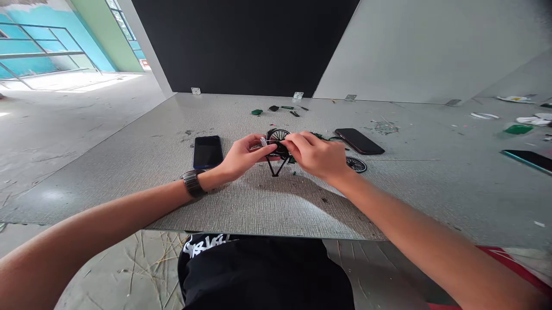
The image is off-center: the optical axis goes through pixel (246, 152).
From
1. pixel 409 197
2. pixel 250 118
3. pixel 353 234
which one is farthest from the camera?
pixel 250 118

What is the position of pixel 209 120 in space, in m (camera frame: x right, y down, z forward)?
(-0.142, -0.163, 0.513)

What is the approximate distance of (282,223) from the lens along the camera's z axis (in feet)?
0.760

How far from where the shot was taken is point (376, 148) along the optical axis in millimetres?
403

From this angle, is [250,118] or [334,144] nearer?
[334,144]

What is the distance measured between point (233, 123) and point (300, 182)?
1.158ft

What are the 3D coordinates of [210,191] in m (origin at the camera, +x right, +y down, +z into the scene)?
(-0.073, 0.108, 0.278)

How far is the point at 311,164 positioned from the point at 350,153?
9.47 inches

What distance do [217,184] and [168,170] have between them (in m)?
0.162

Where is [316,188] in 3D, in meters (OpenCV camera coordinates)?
(0.152, 0.102, 0.291)

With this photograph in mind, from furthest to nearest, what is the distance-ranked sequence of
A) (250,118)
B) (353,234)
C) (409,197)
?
(250,118) > (409,197) > (353,234)

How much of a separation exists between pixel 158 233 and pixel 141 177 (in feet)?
2.772

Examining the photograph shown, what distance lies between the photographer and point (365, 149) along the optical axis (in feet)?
1.307

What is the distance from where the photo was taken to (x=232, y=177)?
0.235 m

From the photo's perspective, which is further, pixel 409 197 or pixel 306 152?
pixel 409 197

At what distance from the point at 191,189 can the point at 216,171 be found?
2.18 inches

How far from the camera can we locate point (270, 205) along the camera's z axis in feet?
0.840

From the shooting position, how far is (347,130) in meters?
0.462

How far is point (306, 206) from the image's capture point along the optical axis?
0.842 ft

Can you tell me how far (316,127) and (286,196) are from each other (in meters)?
0.377

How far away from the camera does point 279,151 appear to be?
0.945 ft

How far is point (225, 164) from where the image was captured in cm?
23.8
